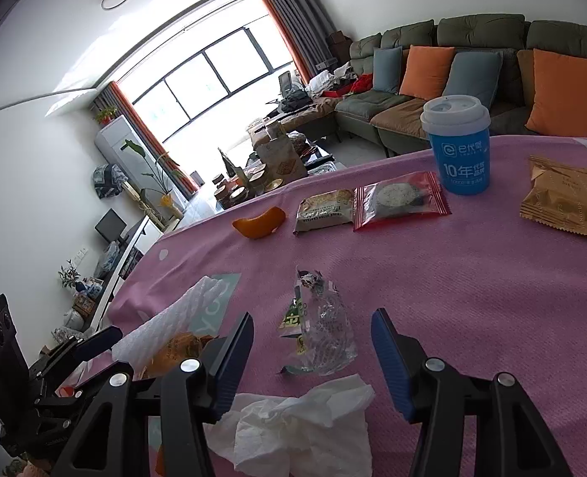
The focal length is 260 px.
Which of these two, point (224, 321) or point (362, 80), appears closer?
point (224, 321)

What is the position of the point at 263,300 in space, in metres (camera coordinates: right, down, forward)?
(-0.026, 0.052, 0.211)

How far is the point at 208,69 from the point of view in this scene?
3.831 meters

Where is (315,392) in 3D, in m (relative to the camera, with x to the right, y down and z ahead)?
(0.010, 0.076, 0.111)

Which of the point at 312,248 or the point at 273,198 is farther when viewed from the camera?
the point at 273,198

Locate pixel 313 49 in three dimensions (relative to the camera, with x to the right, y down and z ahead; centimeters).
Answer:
(22.3, -263.4, 286.6)

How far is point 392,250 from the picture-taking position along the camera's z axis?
0.181m

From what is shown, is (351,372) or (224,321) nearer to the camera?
(351,372)

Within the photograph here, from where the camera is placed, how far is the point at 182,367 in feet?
0.234

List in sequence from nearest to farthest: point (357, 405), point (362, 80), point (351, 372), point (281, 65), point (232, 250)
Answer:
1. point (357, 405)
2. point (351, 372)
3. point (232, 250)
4. point (362, 80)
5. point (281, 65)

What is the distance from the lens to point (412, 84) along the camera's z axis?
53.64 inches

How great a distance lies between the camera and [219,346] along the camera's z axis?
0.089 meters

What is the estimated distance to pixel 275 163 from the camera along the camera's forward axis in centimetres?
108.2

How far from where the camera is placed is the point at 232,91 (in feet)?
13.790

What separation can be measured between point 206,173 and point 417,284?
4411 mm

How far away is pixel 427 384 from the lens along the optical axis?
0.205 ft

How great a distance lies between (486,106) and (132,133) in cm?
375.1

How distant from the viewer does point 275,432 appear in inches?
3.73

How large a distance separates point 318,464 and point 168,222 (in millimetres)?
3595

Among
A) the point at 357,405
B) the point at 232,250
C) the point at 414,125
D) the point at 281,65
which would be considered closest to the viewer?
the point at 357,405

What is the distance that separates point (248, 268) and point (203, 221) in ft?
0.603

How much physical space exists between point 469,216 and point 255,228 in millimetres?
212

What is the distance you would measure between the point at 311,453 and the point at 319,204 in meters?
0.212
